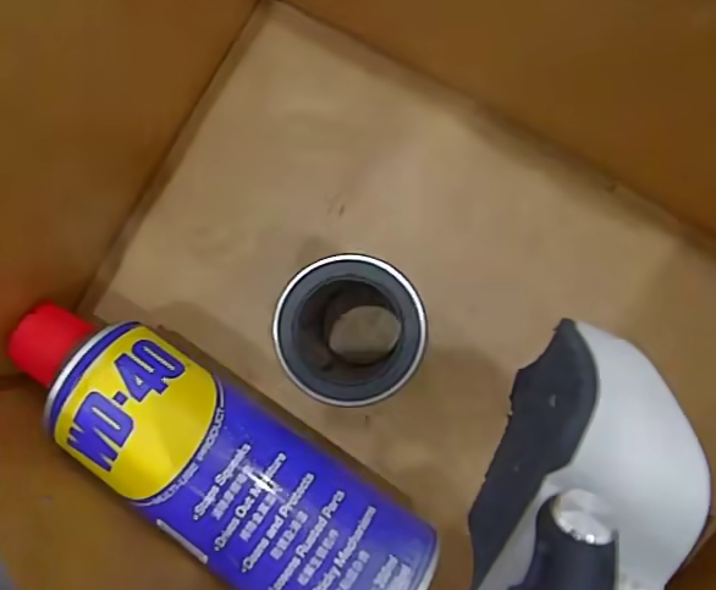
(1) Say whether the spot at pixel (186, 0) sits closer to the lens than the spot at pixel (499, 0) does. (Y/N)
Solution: N.
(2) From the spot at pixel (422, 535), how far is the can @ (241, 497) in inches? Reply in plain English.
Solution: distance from the spot at pixel (422, 535) to the can @ (241, 497) is roughly 2.7 inches
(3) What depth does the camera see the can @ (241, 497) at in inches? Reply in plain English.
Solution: The can @ (241, 497) has a depth from the camera of 7.9 inches.
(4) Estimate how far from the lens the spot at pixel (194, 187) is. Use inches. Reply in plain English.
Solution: From where the picture was taken, the spot at pixel (194, 187) is about 10.7 inches away.
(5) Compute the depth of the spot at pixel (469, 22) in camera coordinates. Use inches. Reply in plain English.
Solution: In this image, the depth of the spot at pixel (469, 22) is roughly 7.8 inches.
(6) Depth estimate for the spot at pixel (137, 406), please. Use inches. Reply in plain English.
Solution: Relative to the camera, the spot at pixel (137, 406) sits at a depth of 8.1 inches.
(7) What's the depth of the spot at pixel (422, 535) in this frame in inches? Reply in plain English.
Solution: The range from the camera to the spot at pixel (422, 535) is 8.4 inches.
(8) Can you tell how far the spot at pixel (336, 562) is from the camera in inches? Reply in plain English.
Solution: The scene depth at the spot at pixel (336, 562) is 7.8 inches.
